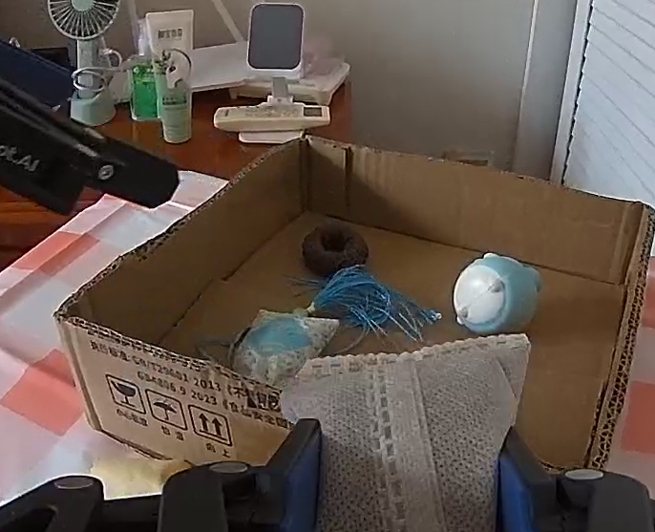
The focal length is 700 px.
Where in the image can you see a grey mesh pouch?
[410, 480]

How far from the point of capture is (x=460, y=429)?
128 millimetres

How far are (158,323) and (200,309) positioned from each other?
35 mm

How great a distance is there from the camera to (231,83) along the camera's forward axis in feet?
2.987

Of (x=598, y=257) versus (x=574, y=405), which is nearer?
(x=574, y=405)

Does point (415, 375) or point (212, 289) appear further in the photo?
point (212, 289)

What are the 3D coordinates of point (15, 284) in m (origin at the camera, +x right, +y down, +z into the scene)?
(-0.223, 0.012, 0.474)

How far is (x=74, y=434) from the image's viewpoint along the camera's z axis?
36.8 cm

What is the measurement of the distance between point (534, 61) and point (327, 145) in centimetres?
65.4

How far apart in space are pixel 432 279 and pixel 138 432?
21.6 cm

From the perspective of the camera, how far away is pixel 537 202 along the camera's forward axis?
45.5 cm

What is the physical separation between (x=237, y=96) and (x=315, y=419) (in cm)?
85.8

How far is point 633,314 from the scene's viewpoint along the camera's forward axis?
0.320 m

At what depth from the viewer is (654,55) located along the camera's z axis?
0.720 meters

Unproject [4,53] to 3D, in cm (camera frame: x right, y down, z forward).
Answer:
(-13.2, -8.4, 25.7)

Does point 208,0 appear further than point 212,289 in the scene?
Yes

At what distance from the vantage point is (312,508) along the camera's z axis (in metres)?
0.115

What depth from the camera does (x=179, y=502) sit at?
0.284ft
